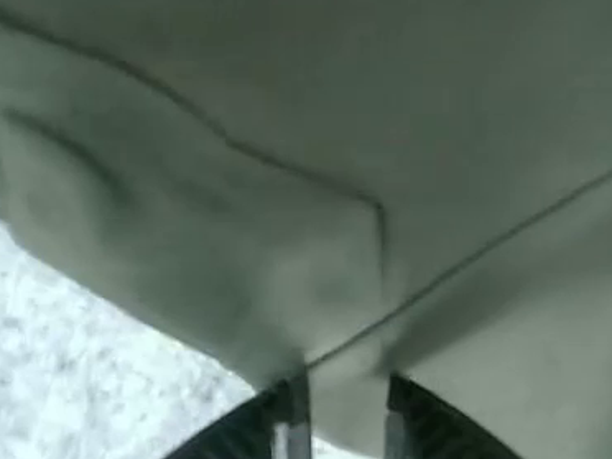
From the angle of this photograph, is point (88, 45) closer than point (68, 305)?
Yes

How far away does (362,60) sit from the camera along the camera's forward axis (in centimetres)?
11.4

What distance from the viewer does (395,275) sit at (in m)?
0.126

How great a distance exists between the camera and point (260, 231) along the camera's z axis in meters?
0.123

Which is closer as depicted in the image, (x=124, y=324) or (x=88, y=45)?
(x=88, y=45)

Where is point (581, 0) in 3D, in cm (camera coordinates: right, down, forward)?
(4.1, -3.4, 11.0)

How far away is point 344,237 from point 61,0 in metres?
0.055

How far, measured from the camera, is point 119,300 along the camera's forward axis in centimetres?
13.0

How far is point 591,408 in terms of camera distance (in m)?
0.132

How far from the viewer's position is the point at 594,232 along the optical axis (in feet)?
0.398

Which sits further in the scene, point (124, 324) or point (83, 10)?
point (124, 324)

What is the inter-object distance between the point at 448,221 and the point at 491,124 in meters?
0.017

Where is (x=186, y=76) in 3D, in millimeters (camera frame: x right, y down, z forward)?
(-18, -23, 116)

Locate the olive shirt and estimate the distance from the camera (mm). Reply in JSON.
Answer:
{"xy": [489, 206], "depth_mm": 121}

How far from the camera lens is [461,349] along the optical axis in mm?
129

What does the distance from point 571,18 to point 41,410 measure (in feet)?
0.381

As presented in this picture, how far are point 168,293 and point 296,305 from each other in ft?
0.071

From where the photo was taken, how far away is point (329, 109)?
0.383 ft
